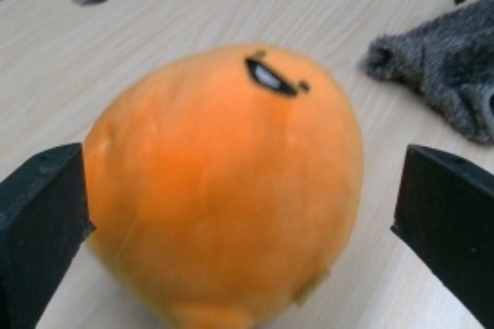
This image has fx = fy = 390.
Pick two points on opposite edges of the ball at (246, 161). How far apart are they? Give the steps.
Real size ~ 12.4 cm
Edge pixels: (123, 284), (331, 77)
Size in pixels = sqrt((331 - 123)**2 + (284 - 77)**2) = 293 px
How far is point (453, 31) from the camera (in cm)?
30.4
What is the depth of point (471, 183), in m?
0.075
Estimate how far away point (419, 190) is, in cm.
9.1
